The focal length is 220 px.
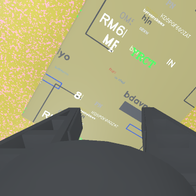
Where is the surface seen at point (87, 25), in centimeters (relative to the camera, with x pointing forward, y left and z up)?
(15.7, 0.7, 5.2)

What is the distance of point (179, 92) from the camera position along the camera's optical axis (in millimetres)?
169

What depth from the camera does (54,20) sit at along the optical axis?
0.19 m

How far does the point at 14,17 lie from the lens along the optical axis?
0.19 m

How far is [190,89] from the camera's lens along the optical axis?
0.17m

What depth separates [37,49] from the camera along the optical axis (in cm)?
20.0

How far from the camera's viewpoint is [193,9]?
0.466ft

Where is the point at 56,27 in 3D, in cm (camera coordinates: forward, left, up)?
(19.0, 3.5, 5.9)

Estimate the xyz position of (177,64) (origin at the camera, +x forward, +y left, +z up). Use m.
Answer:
(0.160, -0.061, 0.026)

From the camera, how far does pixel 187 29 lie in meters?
0.15

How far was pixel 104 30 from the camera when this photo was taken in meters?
0.16

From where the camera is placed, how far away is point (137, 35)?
0.508ft
